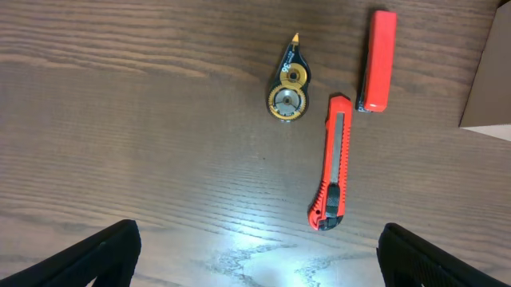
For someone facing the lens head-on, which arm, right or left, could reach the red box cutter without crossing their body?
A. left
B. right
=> A
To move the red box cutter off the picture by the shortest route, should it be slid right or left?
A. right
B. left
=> A
